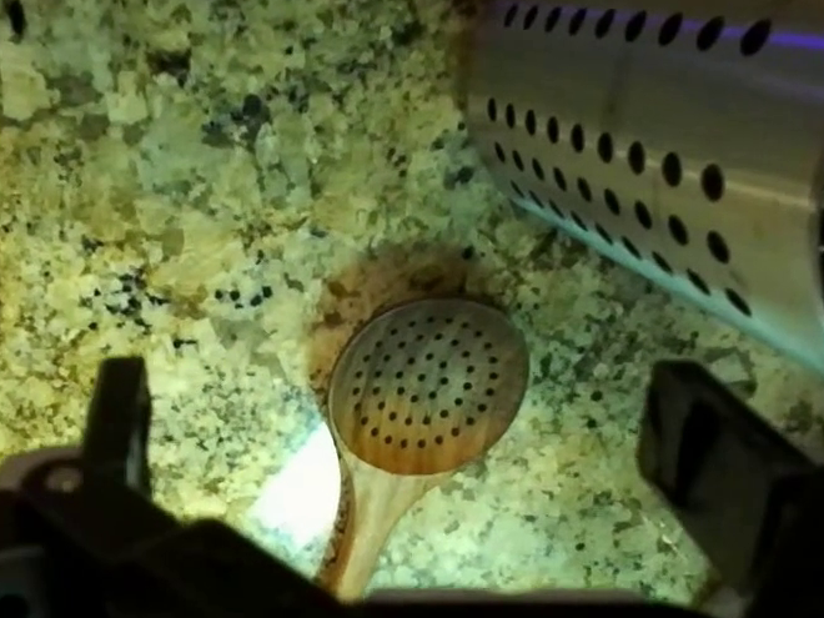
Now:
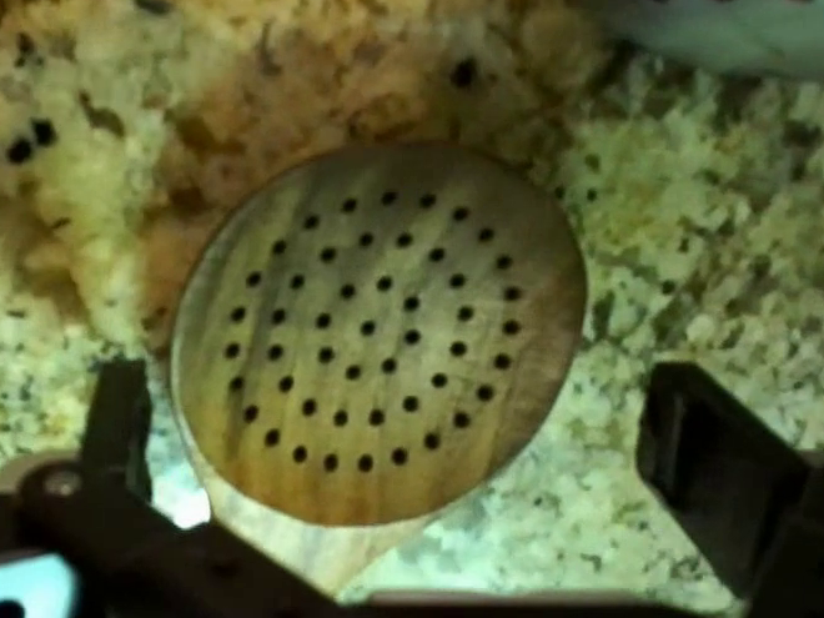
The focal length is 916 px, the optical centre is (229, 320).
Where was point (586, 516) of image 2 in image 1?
[543, 469]
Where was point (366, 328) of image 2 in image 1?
[420, 377]
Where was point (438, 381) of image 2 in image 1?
[458, 402]
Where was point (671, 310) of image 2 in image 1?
[583, 361]
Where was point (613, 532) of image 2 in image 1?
[558, 478]
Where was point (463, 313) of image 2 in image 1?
[469, 369]
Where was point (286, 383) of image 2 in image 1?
[381, 405]
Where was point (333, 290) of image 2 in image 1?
[404, 360]
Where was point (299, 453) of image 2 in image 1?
[387, 439]
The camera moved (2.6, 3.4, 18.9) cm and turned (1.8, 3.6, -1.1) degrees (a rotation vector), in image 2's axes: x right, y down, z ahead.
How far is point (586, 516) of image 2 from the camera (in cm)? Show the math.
Same point in image 1: (543, 469)
Lens distortion: small
With the camera's turn undone = (543, 469) rotated by (-1.8, -3.6, 1.1) degrees = (478, 501)
Parallax in x = 478 − 586 = -108 px
Pixels from centre = 478 − 229 = 249 px
Depth = (focal length × move right − pixels from centre × move ahead) / parallax = (916 × 2.6 − 249 × 18.9) / (-108) = (2381.6 − 4706.1) / (-108) = -2324.5 / (-108) = 21.5 cm
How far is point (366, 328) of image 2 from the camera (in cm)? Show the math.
Same point in image 1: (420, 377)
Lens distortion: small
With the camera's turn undone = (420, 377) rotated by (-1.8, -3.6, 1.1) degrees = (360, 408)
Parallax in y = 408 − 328 = 80 px
Pixels from centre = 408 − 320 = 88 px
Depth = (focal length × move down − pixels from centre × move ahead) / parallax = (916 × 3.4 − 88 × 18.9) / 80 = (3114.4 − 1663.2) / 80 = 1451.2 / 80 = 18.1 cm
